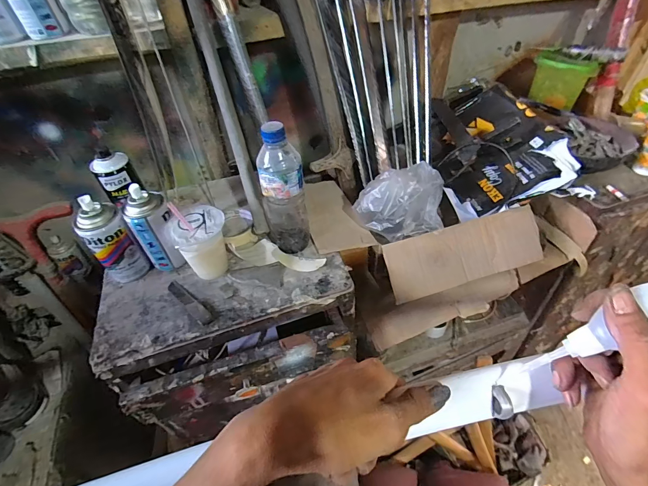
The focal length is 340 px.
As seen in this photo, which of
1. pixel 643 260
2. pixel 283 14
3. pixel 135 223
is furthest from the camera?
pixel 643 260

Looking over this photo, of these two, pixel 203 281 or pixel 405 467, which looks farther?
pixel 405 467

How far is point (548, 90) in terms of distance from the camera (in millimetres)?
811

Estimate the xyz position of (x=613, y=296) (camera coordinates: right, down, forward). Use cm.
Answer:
(17.9, 3.3, 20.6)

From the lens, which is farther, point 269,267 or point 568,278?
point 568,278

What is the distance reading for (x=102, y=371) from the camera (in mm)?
500

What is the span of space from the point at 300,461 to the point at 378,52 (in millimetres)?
695

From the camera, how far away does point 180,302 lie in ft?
1.825

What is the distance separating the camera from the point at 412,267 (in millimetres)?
629

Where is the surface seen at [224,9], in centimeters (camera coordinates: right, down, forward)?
(-15.8, -37.4, 55.7)

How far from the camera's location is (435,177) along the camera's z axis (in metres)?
0.623

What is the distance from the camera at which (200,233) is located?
516mm

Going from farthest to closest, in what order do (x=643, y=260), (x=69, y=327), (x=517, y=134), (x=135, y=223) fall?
(x=69, y=327) → (x=643, y=260) → (x=517, y=134) → (x=135, y=223)

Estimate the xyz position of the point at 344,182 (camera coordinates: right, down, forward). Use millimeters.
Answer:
(46, -130, 740)

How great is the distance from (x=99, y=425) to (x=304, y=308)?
0.812 m

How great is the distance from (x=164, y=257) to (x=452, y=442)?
105.3cm

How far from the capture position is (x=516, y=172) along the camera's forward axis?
0.700 m

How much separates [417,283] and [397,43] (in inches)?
18.11

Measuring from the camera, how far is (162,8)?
60.0 cm

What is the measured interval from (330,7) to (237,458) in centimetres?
71.8

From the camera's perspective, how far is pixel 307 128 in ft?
2.986

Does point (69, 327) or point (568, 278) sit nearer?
point (568, 278)

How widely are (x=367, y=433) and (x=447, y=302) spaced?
0.520 meters
